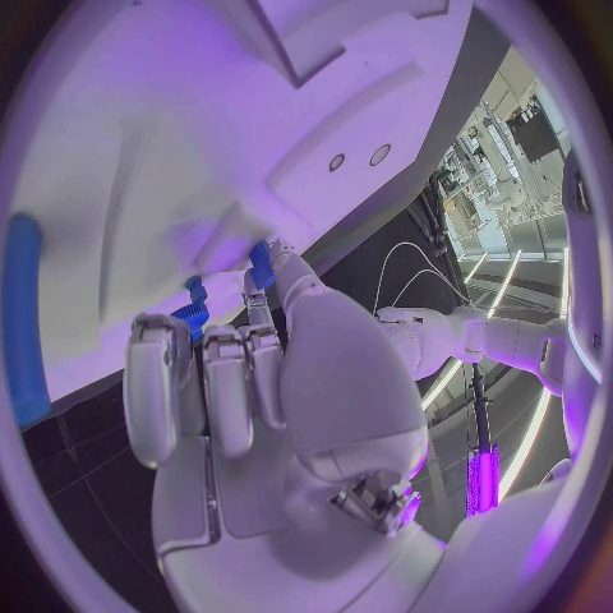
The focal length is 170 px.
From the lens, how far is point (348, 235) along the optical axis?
13.53 inches

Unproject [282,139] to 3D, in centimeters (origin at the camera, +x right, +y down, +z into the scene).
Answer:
(-0.8, -6.4, 6.7)

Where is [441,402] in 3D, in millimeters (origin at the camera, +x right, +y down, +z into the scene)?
(2452, 1357, 2215)

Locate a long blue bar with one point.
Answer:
(24, 318)

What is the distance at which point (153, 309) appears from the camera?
0.108 m

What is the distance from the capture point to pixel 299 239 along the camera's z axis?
0.185m

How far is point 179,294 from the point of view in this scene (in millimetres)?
121

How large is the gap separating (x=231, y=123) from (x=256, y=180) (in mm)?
34

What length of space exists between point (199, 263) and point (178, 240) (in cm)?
2.9

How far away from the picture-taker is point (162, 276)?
0.292 feet

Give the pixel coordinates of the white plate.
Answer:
(153, 167)

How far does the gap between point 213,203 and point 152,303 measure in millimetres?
83

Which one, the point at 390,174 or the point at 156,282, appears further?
the point at 390,174

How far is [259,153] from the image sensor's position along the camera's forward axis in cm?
6.7

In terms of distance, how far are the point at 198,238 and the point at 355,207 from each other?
18.8cm

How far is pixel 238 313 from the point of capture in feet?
1.031

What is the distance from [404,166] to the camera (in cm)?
17.2

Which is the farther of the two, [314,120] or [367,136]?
[367,136]

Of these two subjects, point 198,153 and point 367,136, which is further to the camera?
point 367,136
